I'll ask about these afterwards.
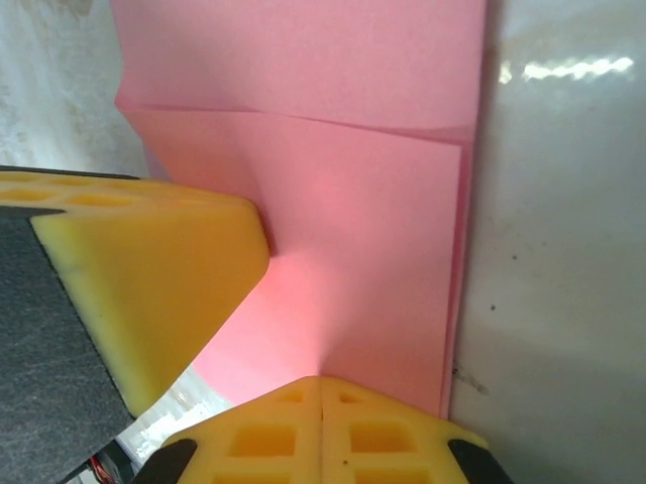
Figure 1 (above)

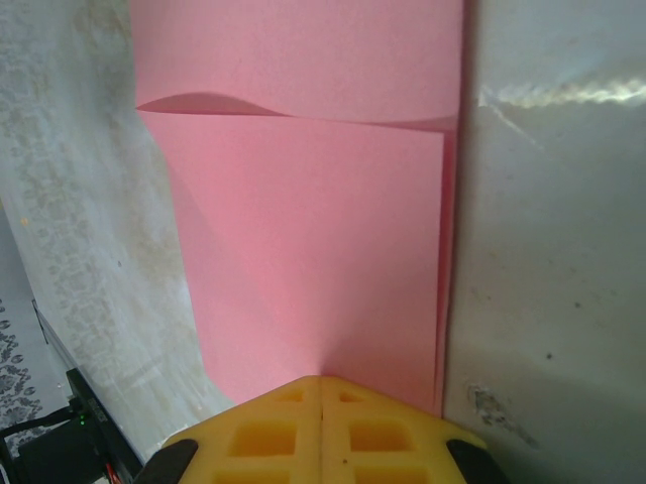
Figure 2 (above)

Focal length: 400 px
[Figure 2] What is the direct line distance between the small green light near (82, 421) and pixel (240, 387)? 31.8cm
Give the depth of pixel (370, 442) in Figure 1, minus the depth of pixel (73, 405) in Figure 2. -28.7cm
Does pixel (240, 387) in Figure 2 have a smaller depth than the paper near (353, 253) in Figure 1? no
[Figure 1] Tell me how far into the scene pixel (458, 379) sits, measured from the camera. 6.7cm
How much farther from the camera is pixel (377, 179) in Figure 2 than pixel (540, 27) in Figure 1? 2.0cm
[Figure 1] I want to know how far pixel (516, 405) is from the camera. 6.1cm
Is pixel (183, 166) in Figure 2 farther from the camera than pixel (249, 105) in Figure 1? yes
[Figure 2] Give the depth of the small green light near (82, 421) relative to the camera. 35.4cm
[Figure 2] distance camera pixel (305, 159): 7.3cm
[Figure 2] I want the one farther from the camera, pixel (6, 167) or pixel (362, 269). pixel (6, 167)
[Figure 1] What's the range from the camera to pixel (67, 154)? 15.7cm
